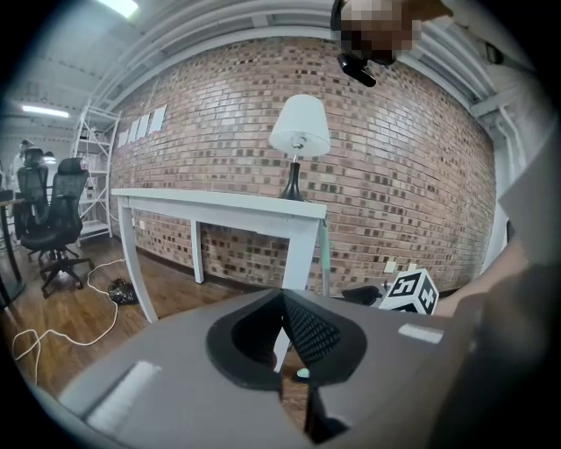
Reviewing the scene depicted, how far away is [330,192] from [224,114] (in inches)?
37.90

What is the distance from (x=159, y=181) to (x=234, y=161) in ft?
2.666

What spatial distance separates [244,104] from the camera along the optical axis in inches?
29.77

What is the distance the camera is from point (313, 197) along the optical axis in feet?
2.691

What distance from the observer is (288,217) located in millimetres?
242

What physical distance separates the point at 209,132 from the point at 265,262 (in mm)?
1076

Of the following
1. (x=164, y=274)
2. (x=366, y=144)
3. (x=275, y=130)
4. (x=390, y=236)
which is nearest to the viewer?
(x=275, y=130)

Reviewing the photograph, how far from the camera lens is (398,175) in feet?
2.352

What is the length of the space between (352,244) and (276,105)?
110.1 cm

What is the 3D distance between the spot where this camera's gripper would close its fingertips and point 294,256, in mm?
153

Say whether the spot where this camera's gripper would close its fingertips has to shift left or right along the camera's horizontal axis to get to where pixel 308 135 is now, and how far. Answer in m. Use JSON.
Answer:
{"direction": "right", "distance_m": 0.076}

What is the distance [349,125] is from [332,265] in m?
0.974

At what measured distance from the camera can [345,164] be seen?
2.487ft

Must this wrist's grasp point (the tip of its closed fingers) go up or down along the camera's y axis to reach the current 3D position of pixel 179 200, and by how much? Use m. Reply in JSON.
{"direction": "up", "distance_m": 0.108}

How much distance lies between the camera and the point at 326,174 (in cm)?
78.5

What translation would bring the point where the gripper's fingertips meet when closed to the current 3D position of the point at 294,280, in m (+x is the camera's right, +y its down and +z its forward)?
(0.023, 0.069, 0.162)

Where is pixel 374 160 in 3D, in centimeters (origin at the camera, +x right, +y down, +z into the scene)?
(63.7, -42.2, 72.6)

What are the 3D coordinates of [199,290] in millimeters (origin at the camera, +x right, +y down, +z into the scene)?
(-640, 536, 894)

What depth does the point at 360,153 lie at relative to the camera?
0.732 metres

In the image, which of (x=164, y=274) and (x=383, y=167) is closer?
(x=383, y=167)

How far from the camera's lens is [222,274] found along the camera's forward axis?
3.288 ft

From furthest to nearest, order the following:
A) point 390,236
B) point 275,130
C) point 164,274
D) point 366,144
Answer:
point 164,274, point 390,236, point 366,144, point 275,130

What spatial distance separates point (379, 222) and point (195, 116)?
5.425ft

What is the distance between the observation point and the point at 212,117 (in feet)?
2.613

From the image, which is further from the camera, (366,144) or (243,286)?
(243,286)

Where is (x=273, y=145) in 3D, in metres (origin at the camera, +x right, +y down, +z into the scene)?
(-0.024, -0.283, 0.435)

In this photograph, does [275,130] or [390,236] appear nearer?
[275,130]
